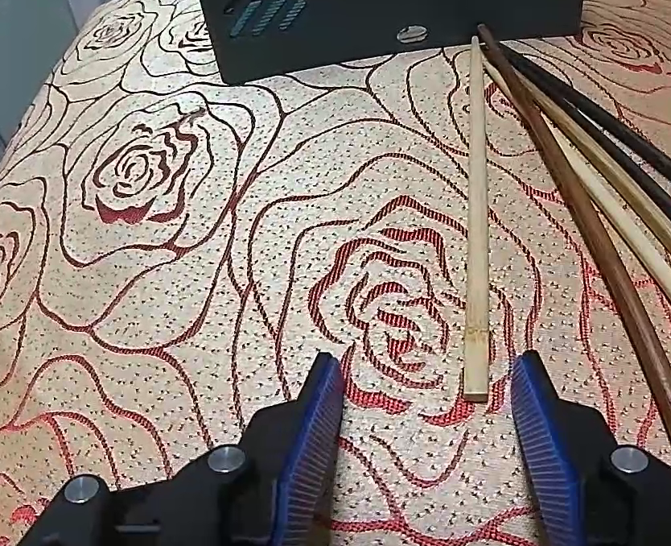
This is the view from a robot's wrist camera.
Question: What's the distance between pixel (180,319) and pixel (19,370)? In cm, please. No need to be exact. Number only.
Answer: 7

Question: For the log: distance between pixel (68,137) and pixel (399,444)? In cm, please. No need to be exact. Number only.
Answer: 24

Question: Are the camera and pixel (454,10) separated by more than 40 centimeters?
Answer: no

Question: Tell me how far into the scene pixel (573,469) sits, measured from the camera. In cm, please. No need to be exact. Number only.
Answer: 7

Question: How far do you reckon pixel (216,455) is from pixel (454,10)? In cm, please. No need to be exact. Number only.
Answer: 24

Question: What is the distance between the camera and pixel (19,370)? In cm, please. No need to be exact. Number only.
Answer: 15

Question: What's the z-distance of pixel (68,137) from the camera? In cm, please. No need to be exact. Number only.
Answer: 25

